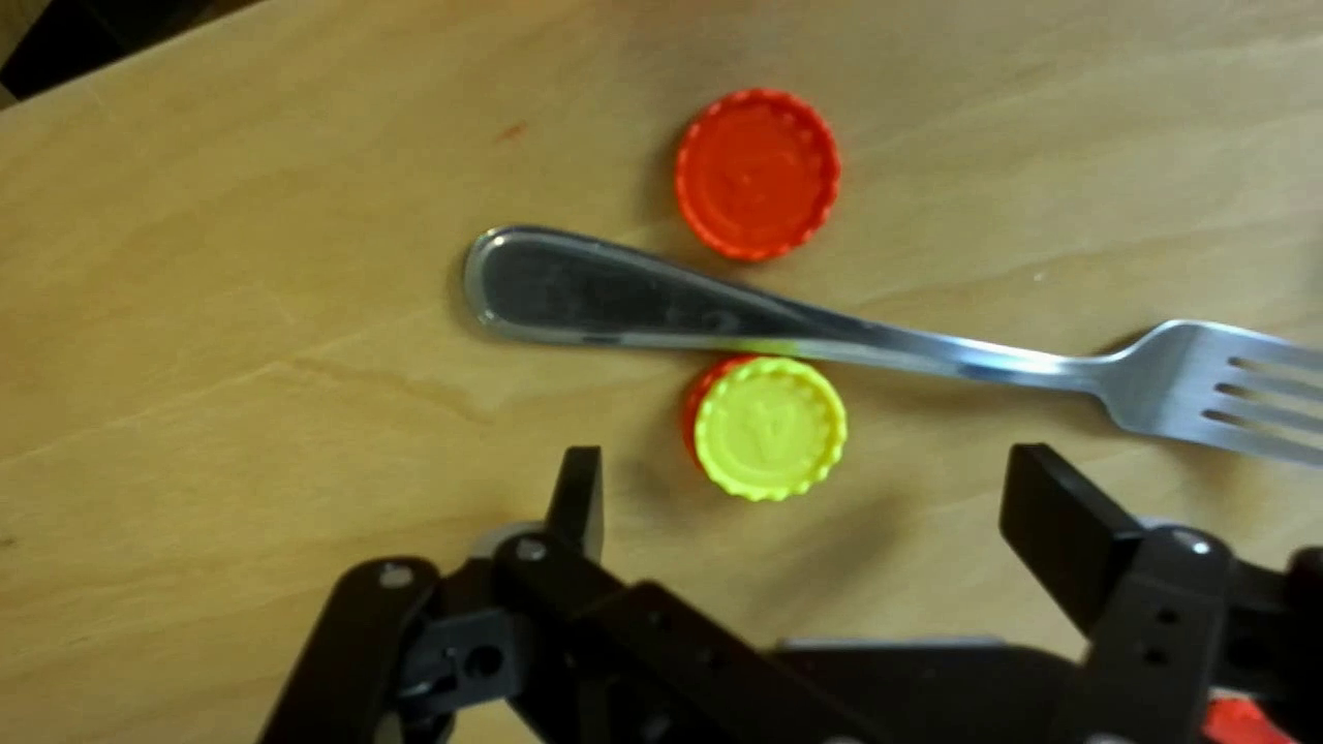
The round yellow plastic chip located at (769, 422) width?
Side to side, the width of the round yellow plastic chip located at (769, 422) is about 32 millimetres.
The round red plastic chip located at (760, 161) width?
Side to side, the width of the round red plastic chip located at (760, 161) is about 31 millimetres.
What's the distance from my viewpoint to the round red plastic chip located at (760, 161)?
The picture puts the round red plastic chip located at (760, 161) at a depth of 145 millimetres.
Along the viewing direction, how far away is the fork?
The range from the camera to the fork is 164 millimetres.
